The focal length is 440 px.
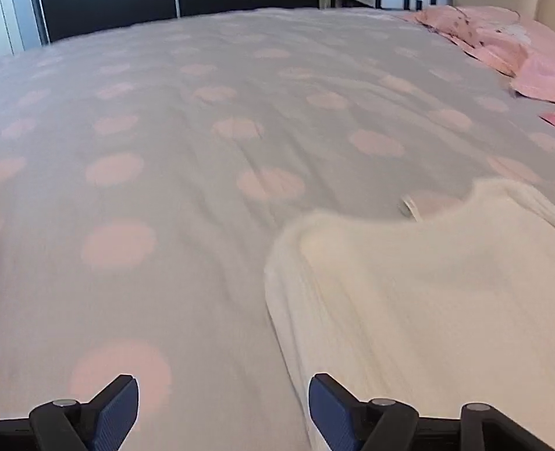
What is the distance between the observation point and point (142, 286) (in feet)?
1.116

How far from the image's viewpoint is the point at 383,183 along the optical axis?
476 mm

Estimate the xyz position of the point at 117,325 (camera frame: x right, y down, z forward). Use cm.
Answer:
(-12.1, 7.4, 30.7)

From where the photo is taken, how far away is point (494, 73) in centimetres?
89.1

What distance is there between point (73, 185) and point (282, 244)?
26.2 centimetres

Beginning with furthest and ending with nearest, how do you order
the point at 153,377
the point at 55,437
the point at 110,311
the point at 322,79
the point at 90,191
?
the point at 322,79, the point at 90,191, the point at 110,311, the point at 153,377, the point at 55,437

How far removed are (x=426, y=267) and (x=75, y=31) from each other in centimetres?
220.3

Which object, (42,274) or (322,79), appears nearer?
(42,274)

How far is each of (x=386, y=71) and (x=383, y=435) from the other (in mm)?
824

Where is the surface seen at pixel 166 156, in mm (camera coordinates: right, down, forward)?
(-133, -87, 517)

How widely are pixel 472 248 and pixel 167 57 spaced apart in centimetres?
75.0

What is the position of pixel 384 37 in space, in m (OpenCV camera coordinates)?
(0.290, -0.498, 1.051)

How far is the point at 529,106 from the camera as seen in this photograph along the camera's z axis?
0.742 metres

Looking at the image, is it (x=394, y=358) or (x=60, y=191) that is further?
(x=60, y=191)

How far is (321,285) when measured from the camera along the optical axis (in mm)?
349

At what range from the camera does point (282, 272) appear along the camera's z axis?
35.9cm

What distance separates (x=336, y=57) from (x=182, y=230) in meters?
0.619

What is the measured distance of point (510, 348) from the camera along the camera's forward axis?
0.300 m

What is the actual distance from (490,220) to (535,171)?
0.174 m

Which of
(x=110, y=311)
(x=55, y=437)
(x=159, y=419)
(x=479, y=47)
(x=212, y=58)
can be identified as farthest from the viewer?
(x=479, y=47)

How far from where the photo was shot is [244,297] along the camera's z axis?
0.336m

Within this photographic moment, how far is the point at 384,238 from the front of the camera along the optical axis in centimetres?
39.9

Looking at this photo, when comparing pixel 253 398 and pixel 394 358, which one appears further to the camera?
pixel 394 358
